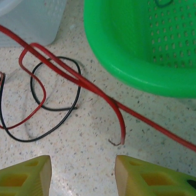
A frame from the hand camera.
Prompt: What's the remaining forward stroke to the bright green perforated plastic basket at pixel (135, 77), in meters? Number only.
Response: 0.020

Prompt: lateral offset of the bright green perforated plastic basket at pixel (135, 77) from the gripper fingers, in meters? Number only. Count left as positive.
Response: -0.029

